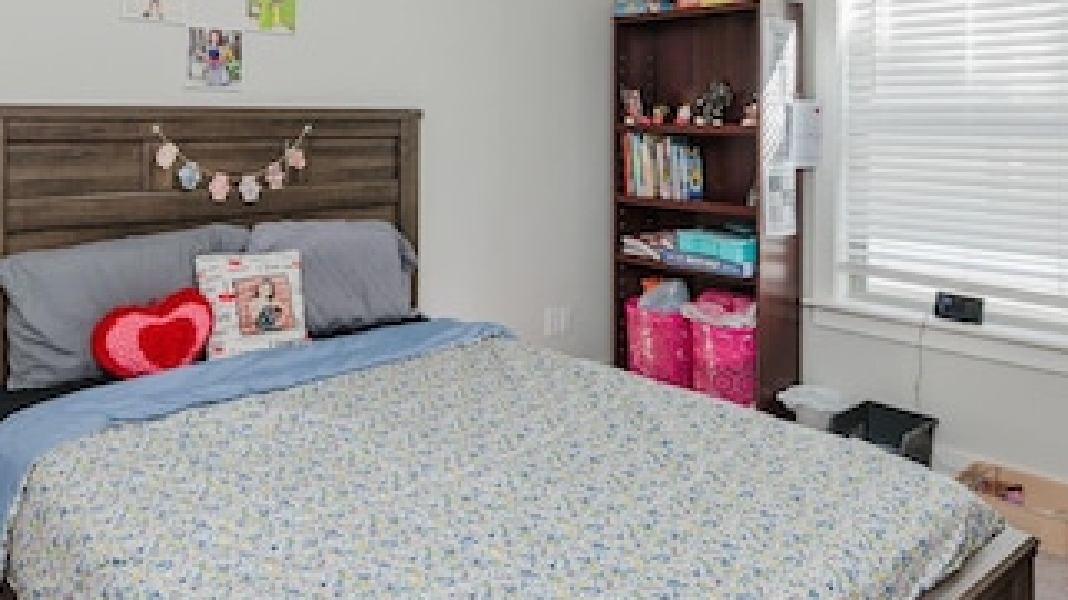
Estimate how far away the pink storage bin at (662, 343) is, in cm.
385.9
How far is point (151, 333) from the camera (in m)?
2.553
